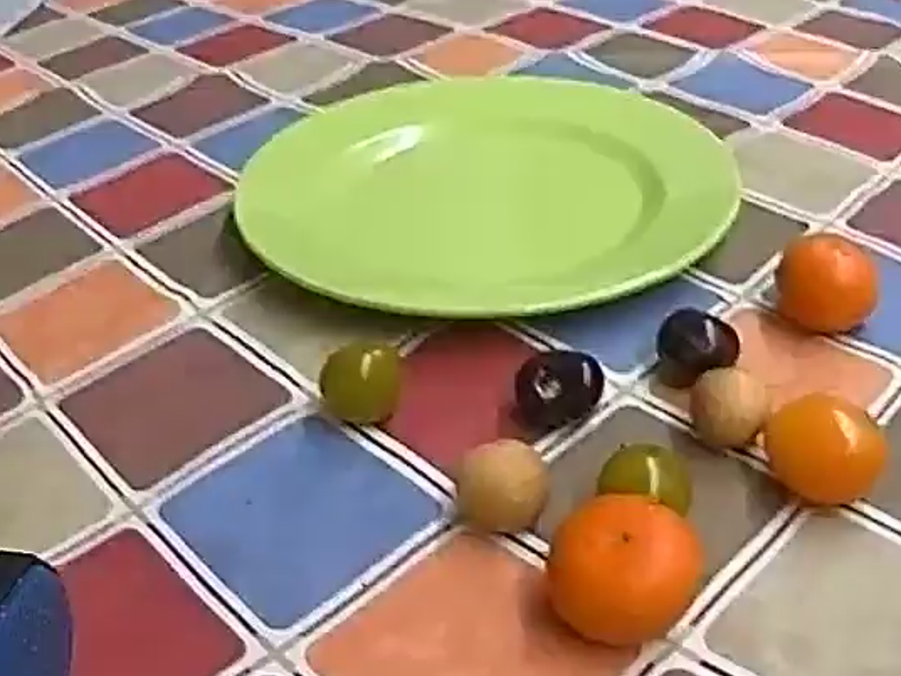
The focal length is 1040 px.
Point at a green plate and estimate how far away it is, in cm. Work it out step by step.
Pixel: (493, 192)
Opposite edges: (236, 197), (738, 197)
Span in the image = 738 - 236 = 502 px
Physical span ≈ 21.7 cm
Distance = focal length · physical span / span in the image = 1040 · 21.7 / 502 = 45.0 cm
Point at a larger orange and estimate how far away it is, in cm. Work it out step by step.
Pixel: (624, 564)
Opposite edges: (549, 557), (698, 582)
Span in the image = √((698 - 549)² + (582 - 557)²) = 151 px
Physical span ≈ 3.9 cm
Distance = focal length · physical span / span in the image = 1040 · 3.9 / 151 = 26.9 cm
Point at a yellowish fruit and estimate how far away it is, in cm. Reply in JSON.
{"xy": [503, 480], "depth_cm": 29.0}
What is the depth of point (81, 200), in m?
0.492
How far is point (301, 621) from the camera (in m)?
0.272
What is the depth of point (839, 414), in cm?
29.7
